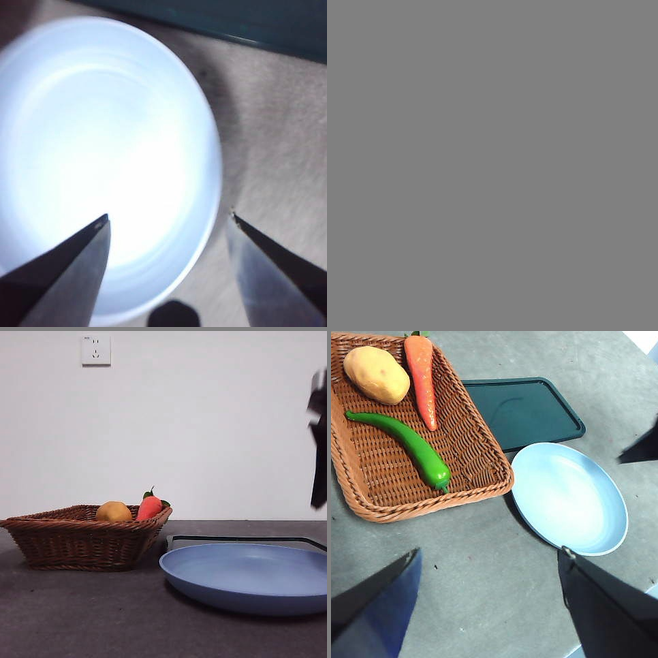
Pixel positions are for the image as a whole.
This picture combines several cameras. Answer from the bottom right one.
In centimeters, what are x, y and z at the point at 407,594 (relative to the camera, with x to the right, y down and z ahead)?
(-3.1, 3.5, 10.9)

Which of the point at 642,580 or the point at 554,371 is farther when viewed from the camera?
the point at 554,371

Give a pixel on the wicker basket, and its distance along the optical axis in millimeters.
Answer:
(480, 475), 403 millimeters

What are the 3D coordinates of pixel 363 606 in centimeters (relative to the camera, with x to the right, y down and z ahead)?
(-3.5, 3.0, 8.3)

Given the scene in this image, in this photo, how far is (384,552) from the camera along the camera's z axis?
0.330 meters

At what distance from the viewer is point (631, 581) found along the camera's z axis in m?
0.434

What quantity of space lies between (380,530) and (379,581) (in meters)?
0.260

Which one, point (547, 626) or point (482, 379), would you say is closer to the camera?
point (547, 626)

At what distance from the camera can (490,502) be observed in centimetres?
41.9

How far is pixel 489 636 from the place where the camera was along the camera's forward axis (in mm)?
322

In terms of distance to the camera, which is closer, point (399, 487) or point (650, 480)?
point (399, 487)

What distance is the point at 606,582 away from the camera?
96 mm

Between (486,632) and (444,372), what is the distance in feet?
1.156

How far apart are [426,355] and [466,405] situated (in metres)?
0.094

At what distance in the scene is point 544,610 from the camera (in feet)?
1.181

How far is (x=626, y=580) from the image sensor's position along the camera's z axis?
432mm

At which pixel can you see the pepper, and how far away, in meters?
(423,455), 0.371 meters

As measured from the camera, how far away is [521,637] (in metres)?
0.333
